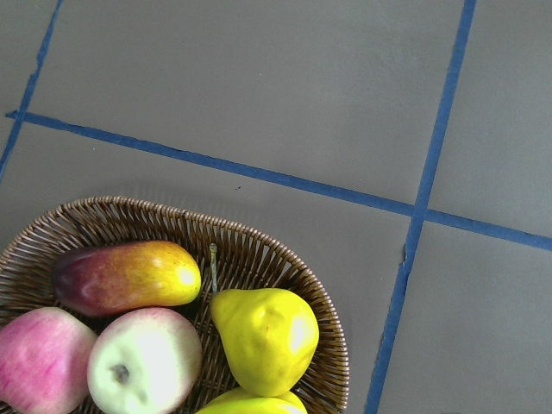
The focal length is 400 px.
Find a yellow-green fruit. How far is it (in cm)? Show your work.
Position in the image: (267, 327)
Edge pixels: (254, 290), (289, 389)
Apparent span = sqrt((289 - 254)**2 + (389 - 290)**2) = 105 px
Physical span ~ 7.3 cm
Depth = focal length * physical span / apparent span = 400 * 7.3 / 105 = 27.8 cm
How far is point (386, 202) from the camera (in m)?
0.347
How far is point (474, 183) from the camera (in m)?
0.339
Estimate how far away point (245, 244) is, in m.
0.325
